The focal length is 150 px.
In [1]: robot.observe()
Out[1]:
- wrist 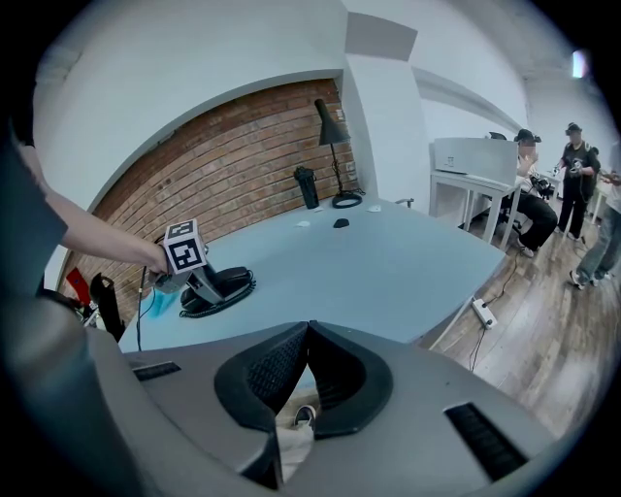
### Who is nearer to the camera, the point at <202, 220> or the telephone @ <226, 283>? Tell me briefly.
Should be the telephone @ <226, 283>.

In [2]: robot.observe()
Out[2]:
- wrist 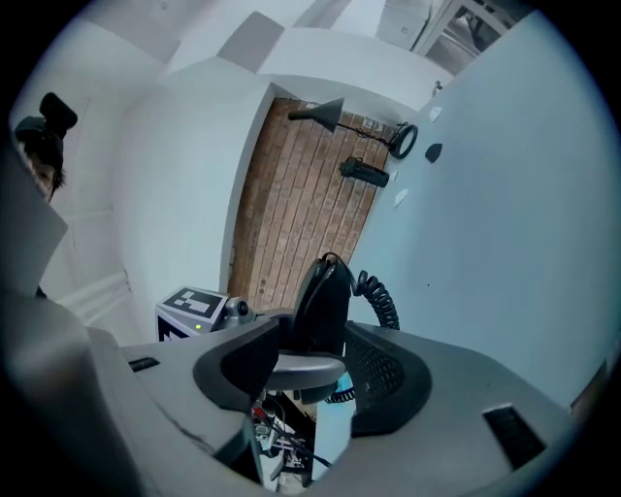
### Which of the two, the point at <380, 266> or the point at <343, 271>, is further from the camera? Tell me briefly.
Farther: the point at <380, 266>

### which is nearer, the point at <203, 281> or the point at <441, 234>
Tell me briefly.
The point at <441, 234> is closer to the camera.

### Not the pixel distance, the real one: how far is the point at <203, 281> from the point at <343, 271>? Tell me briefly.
roughly 0.918 metres

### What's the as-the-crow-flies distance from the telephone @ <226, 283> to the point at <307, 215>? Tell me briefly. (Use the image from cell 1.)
It comes to 0.448 metres.

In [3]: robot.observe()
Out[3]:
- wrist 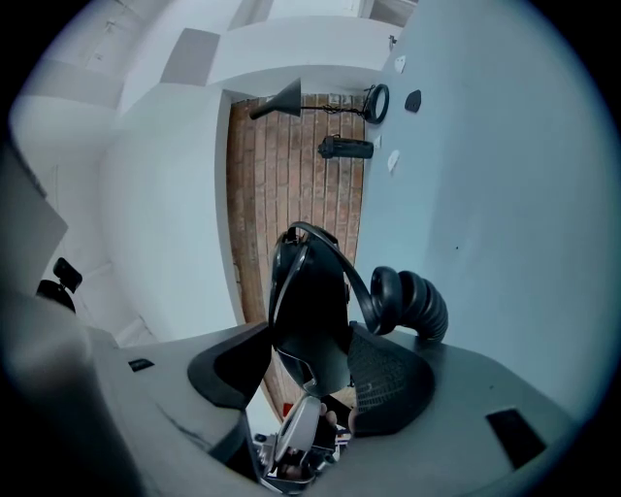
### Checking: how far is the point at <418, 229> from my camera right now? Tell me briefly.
It's 0.264 metres away.

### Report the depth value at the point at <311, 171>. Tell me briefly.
Estimated at 0.624 metres.

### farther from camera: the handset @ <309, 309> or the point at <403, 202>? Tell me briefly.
The point at <403, 202>.

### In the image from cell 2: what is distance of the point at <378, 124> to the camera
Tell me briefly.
About 0.576 metres.

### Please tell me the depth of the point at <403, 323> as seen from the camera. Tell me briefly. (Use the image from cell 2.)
Approximately 0.247 metres.

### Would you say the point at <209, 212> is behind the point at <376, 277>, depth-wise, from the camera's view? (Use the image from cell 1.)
yes

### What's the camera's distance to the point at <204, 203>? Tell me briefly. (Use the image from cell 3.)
Looks like 0.556 metres.

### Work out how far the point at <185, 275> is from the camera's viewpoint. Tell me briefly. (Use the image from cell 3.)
Roughly 0.667 metres.

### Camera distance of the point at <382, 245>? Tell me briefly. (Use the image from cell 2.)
Estimated at 0.451 metres.

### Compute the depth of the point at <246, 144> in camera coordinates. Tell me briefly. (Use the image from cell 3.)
The camera is 0.591 metres from the point at <246, 144>.

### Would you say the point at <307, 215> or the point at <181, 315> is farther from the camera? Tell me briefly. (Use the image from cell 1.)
The point at <307, 215> is the farther one.

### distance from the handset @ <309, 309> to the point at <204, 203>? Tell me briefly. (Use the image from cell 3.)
Just about 0.711 metres.

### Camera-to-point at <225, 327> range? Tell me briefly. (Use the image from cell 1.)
0.253 metres or so.

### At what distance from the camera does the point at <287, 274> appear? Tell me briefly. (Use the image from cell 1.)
That's 0.346 metres.

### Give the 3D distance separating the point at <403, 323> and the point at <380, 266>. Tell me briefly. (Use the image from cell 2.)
It comes to 0.203 metres.

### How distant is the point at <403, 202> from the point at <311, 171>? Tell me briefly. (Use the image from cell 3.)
I get 0.446 metres.

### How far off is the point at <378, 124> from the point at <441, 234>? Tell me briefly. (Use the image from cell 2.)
I'd say 0.708 metres.

